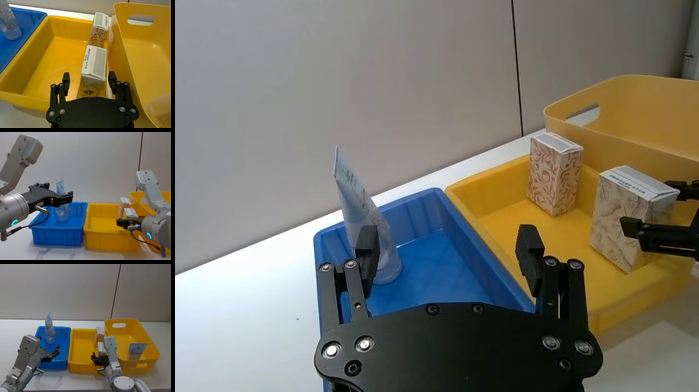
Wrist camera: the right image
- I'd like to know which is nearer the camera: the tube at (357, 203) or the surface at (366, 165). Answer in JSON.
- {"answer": "tube at (357, 203)"}
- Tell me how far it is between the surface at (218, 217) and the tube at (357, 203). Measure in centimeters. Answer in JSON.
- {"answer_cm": 32.3}
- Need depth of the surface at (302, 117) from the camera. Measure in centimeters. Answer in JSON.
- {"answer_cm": 49.7}
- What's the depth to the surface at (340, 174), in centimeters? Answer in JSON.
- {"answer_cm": 32.6}
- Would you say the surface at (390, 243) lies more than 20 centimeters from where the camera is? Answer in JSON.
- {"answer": true}
